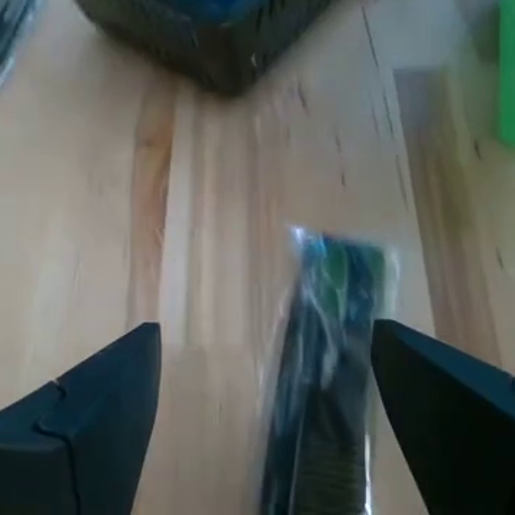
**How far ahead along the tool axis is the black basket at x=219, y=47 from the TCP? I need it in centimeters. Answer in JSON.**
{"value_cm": 9.4}

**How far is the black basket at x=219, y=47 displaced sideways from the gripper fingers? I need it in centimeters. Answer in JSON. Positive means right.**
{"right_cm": -1.5}

